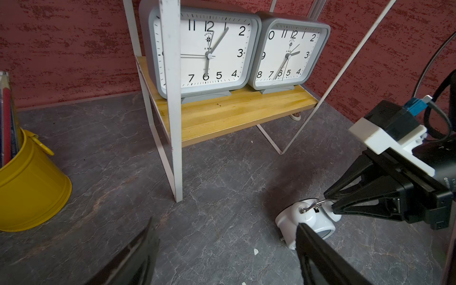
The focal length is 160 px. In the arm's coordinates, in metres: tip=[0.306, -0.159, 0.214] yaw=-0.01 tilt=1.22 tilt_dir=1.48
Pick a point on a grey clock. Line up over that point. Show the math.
Grey clock: at (293, 38)
Going straight down, the gripper lands at: (198, 273)
Gap right in the image ≈ 0.104 m
Gap up in the image ≈ 0.261 m
Image right, in the arm's axes = (cos(yaw), sin(yaw)) = (cos(-0.01), sin(-0.01)) = (1.000, -0.010)
Image up, in the arm's axes = (-sin(yaw), cos(yaw)) = (0.010, 1.000)
Move = gap right · image right + gap up · image up = 0.104 · (1.000, -0.010) + 0.261 · (0.010, 1.000) = (0.107, 0.260) m
Target = tip + move = (0.306, -0.159) + (0.107, 0.260) = (0.413, 0.101) m
Length of the move = √(0.107² + 0.260²) = 0.281 m
Lined up to begin with (within 0.02 m)? 0.281 ≥ 0.02, so no
